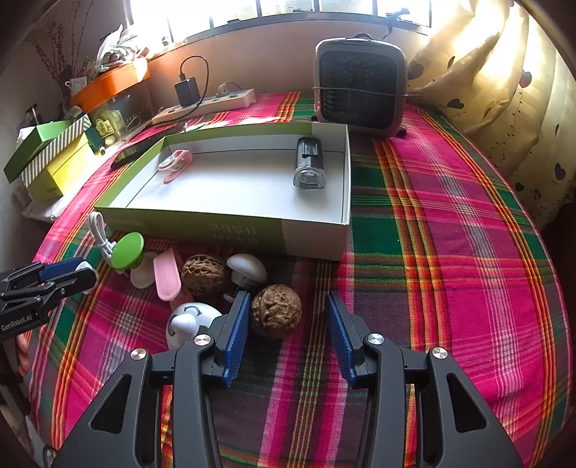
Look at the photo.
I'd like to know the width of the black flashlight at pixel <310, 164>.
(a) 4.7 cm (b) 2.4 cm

b

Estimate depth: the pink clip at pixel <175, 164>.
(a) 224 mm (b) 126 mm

a

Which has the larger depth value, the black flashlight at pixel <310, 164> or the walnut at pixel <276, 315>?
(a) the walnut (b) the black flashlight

b

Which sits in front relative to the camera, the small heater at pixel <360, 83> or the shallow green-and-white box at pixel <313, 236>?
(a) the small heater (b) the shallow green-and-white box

b

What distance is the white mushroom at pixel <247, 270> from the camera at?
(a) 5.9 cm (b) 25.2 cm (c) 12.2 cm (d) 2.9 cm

c

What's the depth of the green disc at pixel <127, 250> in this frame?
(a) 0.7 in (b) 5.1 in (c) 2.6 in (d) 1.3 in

b

